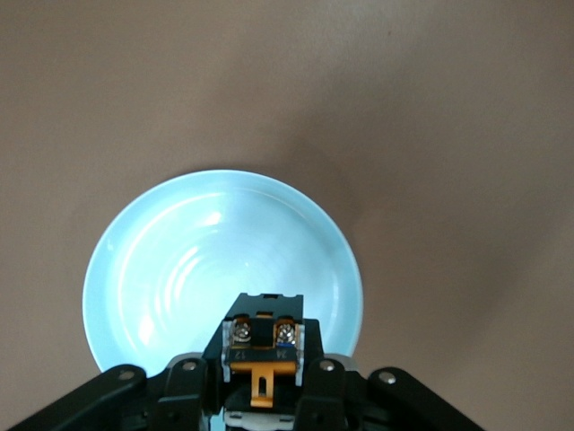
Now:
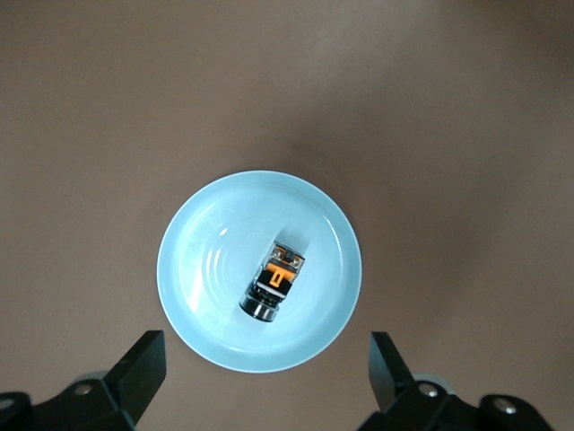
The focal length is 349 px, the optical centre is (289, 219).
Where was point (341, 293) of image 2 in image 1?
[333, 335]
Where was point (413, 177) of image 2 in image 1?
[438, 188]
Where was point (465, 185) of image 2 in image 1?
[503, 202]
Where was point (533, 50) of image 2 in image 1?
out of view
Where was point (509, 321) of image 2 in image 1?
[543, 377]
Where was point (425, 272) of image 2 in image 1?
[443, 311]
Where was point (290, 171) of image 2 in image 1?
[275, 171]
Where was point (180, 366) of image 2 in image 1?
hidden
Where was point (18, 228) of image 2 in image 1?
out of view
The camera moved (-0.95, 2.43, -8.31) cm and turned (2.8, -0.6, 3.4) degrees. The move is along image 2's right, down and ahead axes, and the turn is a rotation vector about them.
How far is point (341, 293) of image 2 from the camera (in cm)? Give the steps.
Same point in image 1: (333, 335)
Lens distortion: small
Without the rotation = (333, 335) rotated by (-2.8, 0.6, -3.4) degrees = (345, 351)
Parallax in y = 351 - 293 = 58 px
Pixels from centre = 351 - 219 = 132 px
Depth = (focal length * move down - pixels from centre * move ahead) / parallax = (349 * 2.43 - 132 * (-8.31)) / 58 = (848.07 - (-1096.92)) / 58 = 1944.99 / 58 = 33.5 cm
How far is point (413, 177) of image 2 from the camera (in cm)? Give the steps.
Same point in image 1: (438, 188)
Lens distortion: small
Without the rotation = (438, 188) rotated by (-2.8, 0.6, -3.4) degrees = (440, 196)
Parallax in x = 440 - 413 = 27 px
Pixels from centre = 440 - 289 = 151 px
Depth = (focal length * move right - pixels from centre * move ahead) / parallax = (349 * (-0.95) - 151 * (-8.31)) / 27 = (-331.55 - (-1254.81)) / 27 = 923.26 / 27 = 34.2 cm
